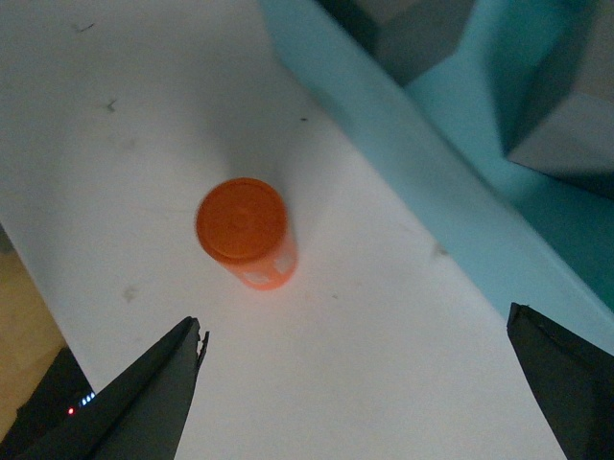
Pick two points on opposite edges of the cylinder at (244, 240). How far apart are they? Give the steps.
Real span ≈ 4.3 cm
Endpoints: (221, 264), (283, 201)
Span in the image = √((283 - 221)² + (264 - 201)²) = 88 px
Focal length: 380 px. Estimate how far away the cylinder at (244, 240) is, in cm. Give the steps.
Depth = focal length · real span / span in the image = 380 · 4.3 / 88 = 18.6 cm
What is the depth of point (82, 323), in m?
0.251
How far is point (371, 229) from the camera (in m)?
0.271
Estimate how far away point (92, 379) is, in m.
0.245
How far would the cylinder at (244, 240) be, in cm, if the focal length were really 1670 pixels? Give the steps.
Depth = focal length · real span / span in the image = 1670 · 4.3 / 88 = 81.6 cm
